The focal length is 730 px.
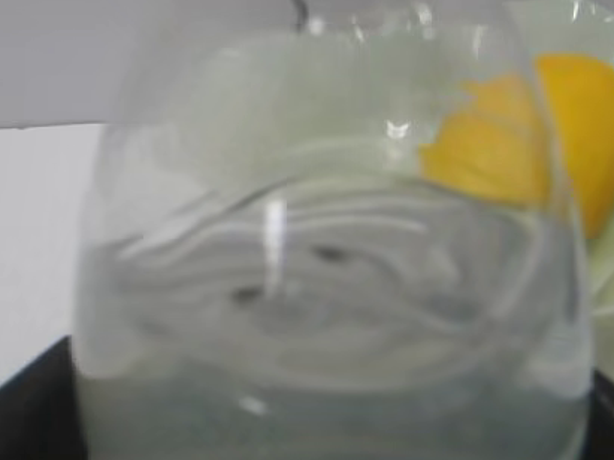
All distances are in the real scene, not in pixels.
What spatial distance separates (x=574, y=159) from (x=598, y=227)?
0.084ft

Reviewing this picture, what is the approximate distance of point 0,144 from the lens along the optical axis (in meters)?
0.335

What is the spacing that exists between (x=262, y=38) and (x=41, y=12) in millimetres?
100

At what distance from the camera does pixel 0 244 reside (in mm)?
272

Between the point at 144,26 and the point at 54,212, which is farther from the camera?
the point at 144,26

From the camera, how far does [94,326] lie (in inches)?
9.40

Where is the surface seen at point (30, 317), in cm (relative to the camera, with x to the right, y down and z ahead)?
(-9.0, 2.8, 23.9)

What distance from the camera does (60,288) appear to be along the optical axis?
0.823 feet

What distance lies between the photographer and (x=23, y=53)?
1.095 ft

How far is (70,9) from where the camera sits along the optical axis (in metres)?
0.325

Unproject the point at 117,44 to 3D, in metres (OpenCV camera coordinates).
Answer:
(-0.089, -0.087, 0.337)

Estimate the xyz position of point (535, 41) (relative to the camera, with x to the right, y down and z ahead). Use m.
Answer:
(0.099, -0.082, 0.318)

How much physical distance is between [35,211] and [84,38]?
9.3 cm

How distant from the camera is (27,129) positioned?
0.347 meters

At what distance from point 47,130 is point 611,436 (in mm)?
310

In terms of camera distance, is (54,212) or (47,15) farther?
(47,15)

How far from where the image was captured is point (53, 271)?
0.849ft

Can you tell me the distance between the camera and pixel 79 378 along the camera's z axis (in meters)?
0.109

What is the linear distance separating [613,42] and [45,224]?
24.1 centimetres

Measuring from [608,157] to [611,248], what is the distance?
1.17 inches
